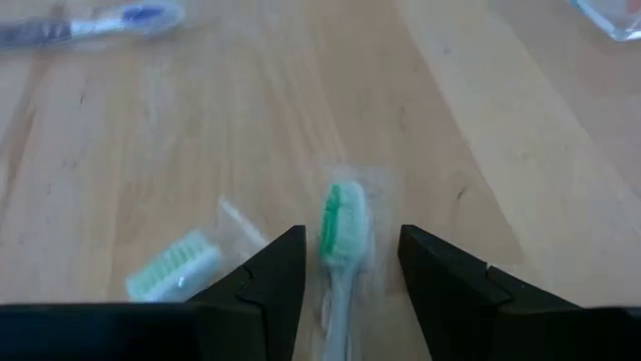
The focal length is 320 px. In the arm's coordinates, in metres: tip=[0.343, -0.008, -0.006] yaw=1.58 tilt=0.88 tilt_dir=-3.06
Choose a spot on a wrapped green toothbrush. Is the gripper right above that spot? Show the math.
Wrapped green toothbrush: pixel (339, 241)
Spot straight below the gripper: (352, 237)
Error right in the image ≈ -0.004 m
Error up in the image ≈ -0.004 m
Image right, in the arm's axes = (cos(yaw), sin(yaw)) = (cos(1.58), sin(1.58)) = (-0.009, 1.000)
Image up, in the arm's axes = (-sin(yaw), cos(yaw)) = (-1.000, -0.009)
Move = error right * image right + error up * image up = -0.004 * (-0.009, 1.000) + (-0.004) * (-1.000, -0.009) = (0.004, -0.004) m
Target = tip + move = (0.343, -0.008) + (0.004, -0.004) = (0.347, -0.012) m
Length of the move = sqrt(0.004^2 + (-0.004)^2) = 0.006 m
Lined up (within 0.02 m)? 0.006 < 0.02, so yes
